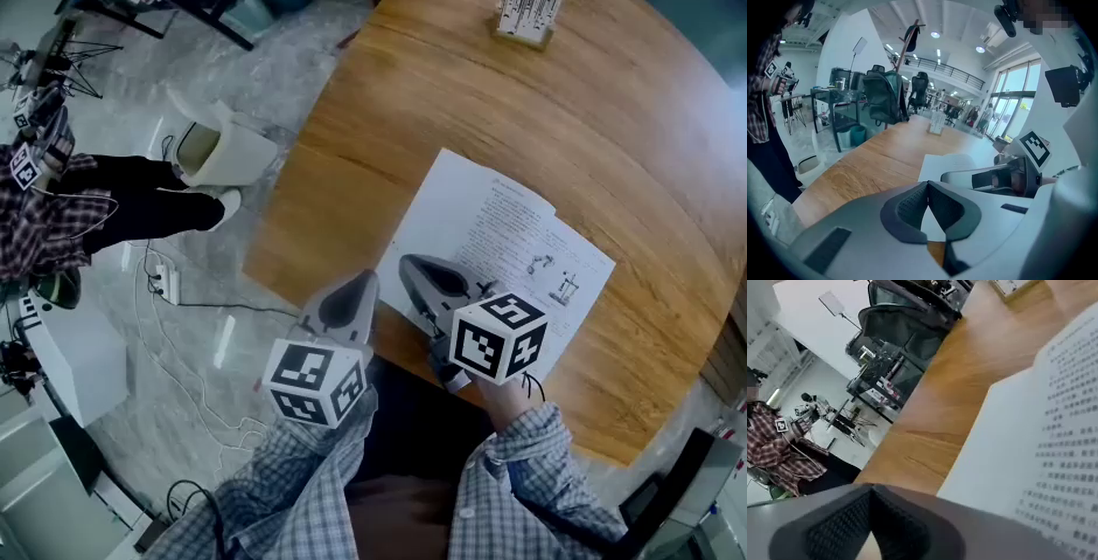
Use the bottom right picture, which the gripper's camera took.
how far away is pixel [942, 417] from pixel [749, 329]
(Unit: cm) A rough figure will do. Just the number. 334
Tell which is farther away: pixel [865, 341] or pixel [995, 480]. pixel [865, 341]
Pixel [924, 351] farther than pixel [942, 417] by? (Unit: cm) A rough figure will do. Just the number. 53
What is the depth value of pixel [1014, 432]? (Unit: cm) A rough figure will do. Just the number. 15
What distance is pixel [841, 335] from the camera at? (Unit: cm) A rough figure will do. Just the number. 249
